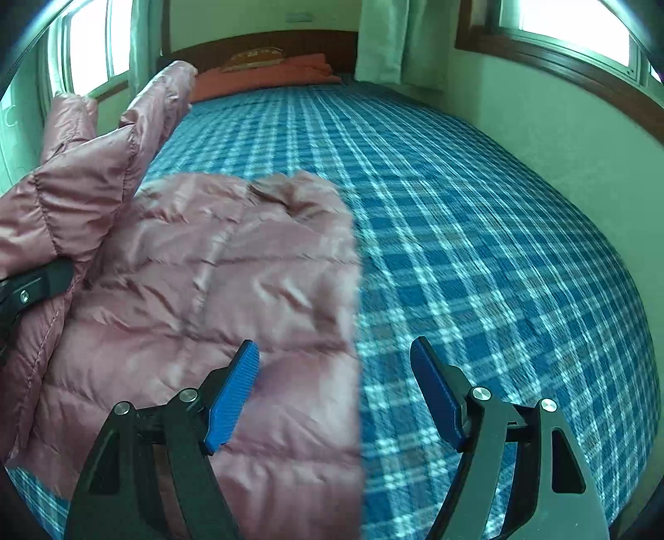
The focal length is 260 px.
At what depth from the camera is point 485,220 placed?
277 mm

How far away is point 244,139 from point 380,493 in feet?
1.754

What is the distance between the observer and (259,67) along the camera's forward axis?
36.00 inches

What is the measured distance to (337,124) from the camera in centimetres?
47.7

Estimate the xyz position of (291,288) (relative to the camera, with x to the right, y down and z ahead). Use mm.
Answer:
(-32, 7, 183)

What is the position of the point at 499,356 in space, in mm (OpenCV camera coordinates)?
(129, 62, 165)

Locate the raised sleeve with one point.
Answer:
(91, 165)

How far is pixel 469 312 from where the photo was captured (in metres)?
0.192

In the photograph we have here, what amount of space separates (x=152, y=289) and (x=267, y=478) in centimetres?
16.9

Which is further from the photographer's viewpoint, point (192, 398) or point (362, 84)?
point (362, 84)

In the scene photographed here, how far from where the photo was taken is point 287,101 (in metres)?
0.660

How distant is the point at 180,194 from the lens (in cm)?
23.3

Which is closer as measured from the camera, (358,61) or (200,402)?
(200,402)

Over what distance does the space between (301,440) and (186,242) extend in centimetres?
19.2

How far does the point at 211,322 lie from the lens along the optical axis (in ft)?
0.531

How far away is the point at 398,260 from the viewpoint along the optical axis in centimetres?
22.5

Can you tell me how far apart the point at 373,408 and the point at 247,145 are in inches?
17.43

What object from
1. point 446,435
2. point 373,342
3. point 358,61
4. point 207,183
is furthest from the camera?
point 358,61
